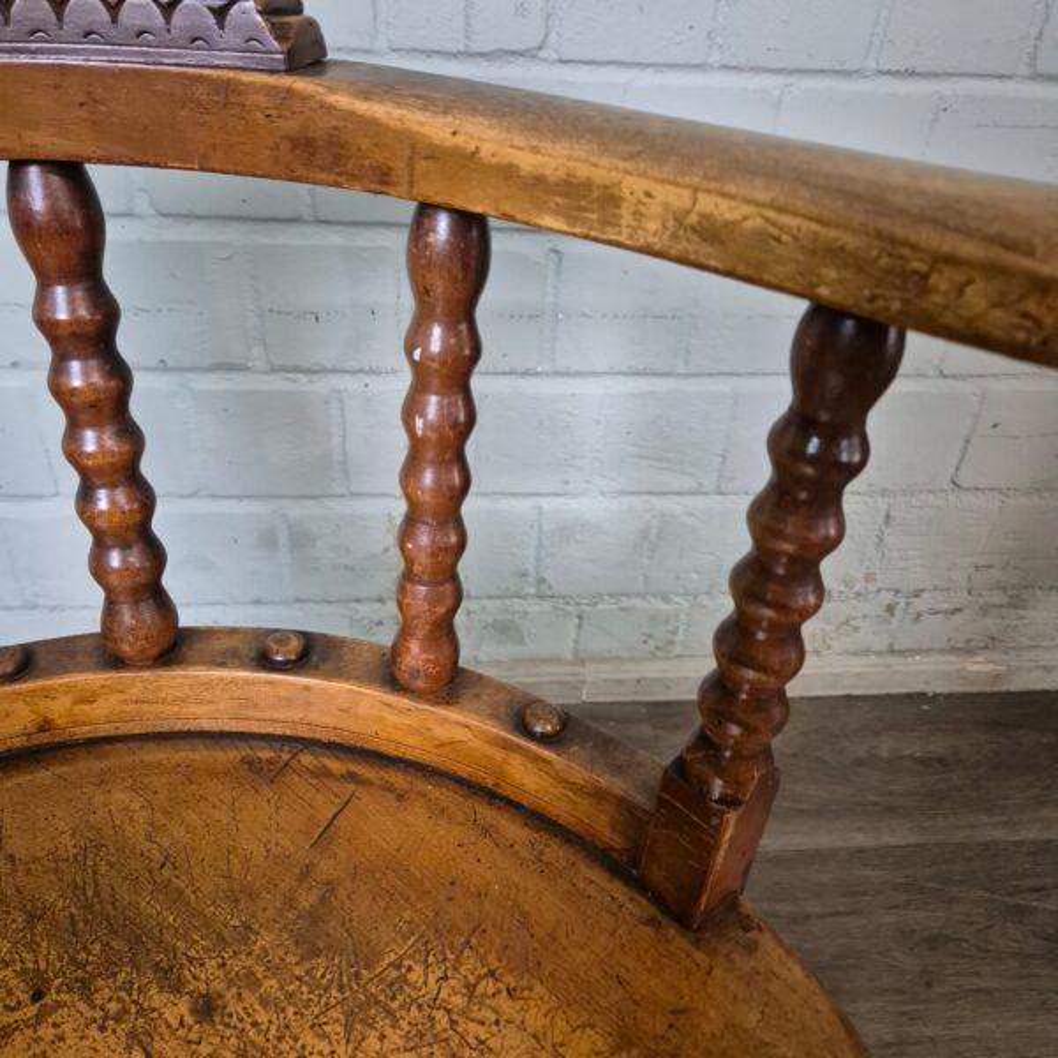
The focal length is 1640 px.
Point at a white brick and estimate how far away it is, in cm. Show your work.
Position in the image: (498, 441)
Opposite edges: (346, 434), (596, 439)
Apparent size = √((596 − 346)² + (439 − 434)²) = 250 px
Physical size ≈ 21.0 cm
Distance = focal length × physical size / apparent size = 1640 × 21.0 / 250 = 137.8 cm
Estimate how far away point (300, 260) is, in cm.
126.2
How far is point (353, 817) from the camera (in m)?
0.922
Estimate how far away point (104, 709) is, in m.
0.946
